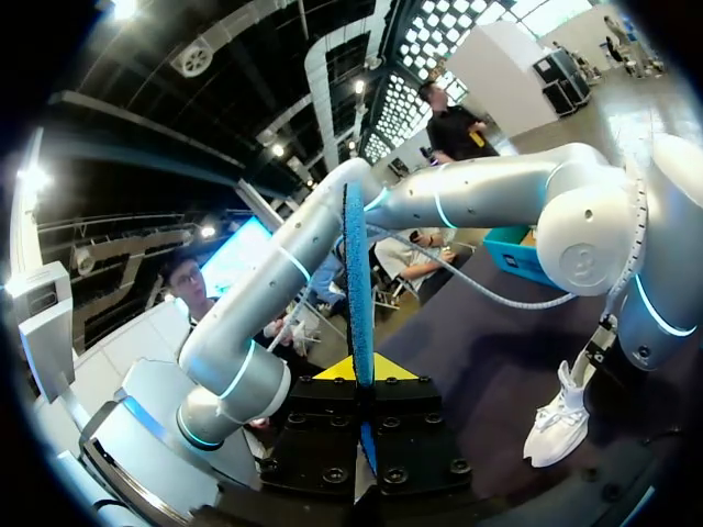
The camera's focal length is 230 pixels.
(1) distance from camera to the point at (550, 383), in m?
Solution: 0.325
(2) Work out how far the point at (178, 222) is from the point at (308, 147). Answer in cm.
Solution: 461.2
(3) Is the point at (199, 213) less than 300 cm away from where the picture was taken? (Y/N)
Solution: N
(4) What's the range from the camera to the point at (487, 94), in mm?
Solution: 3849
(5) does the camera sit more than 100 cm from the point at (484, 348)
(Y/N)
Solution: N
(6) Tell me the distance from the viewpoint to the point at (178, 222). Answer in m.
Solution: 4.482
